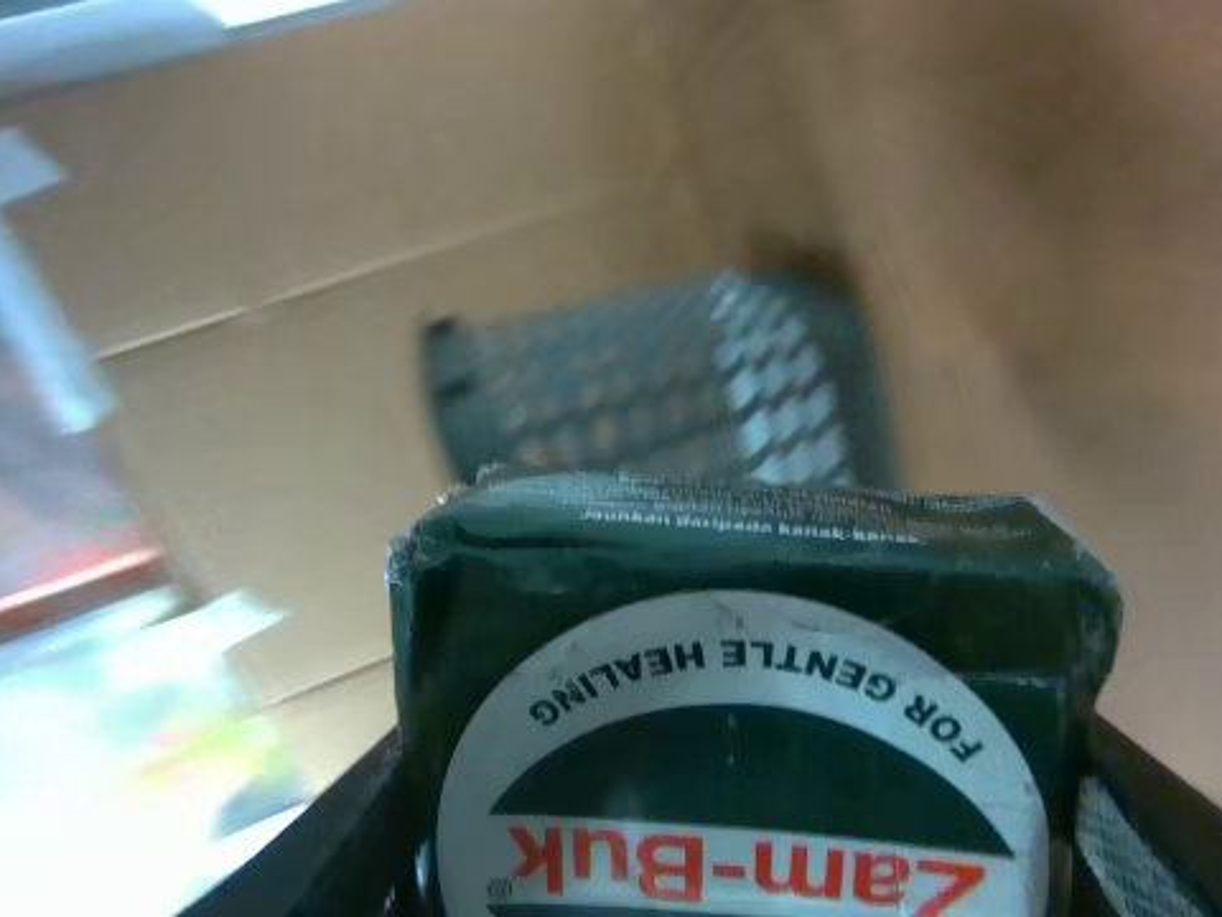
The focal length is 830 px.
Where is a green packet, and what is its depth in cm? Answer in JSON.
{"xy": [747, 683], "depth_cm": 7.1}
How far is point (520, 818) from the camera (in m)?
0.075
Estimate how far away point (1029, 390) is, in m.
0.401
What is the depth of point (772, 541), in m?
0.071
